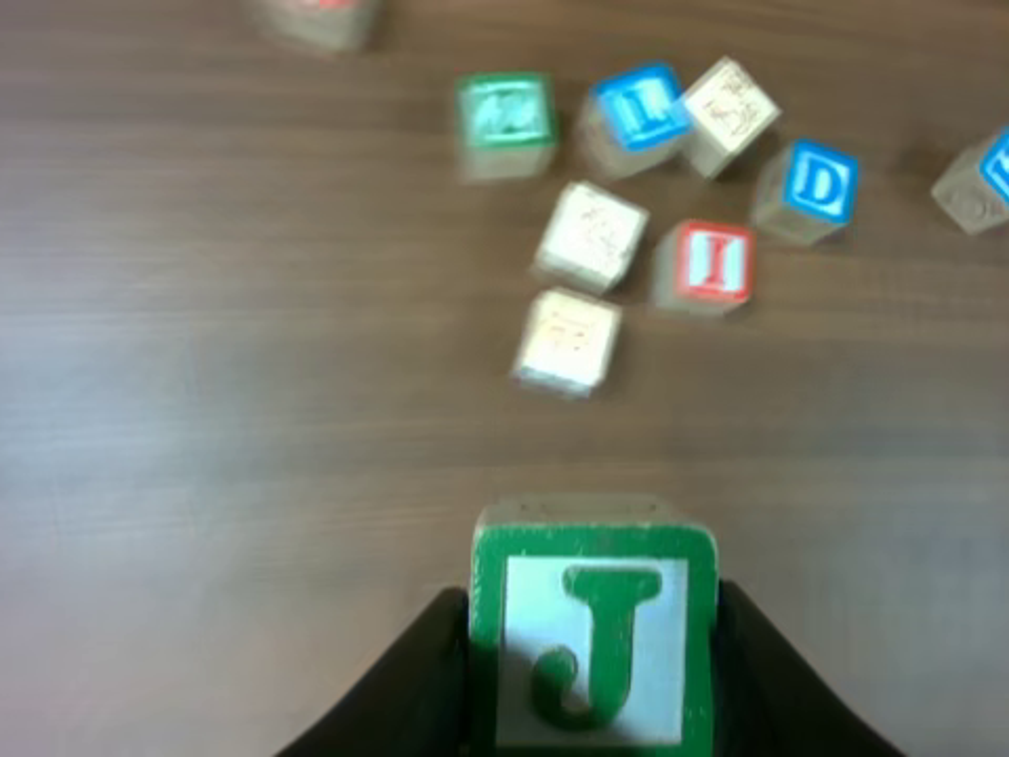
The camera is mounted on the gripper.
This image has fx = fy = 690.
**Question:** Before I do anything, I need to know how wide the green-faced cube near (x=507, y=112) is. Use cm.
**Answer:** Close to 3.7 cm.

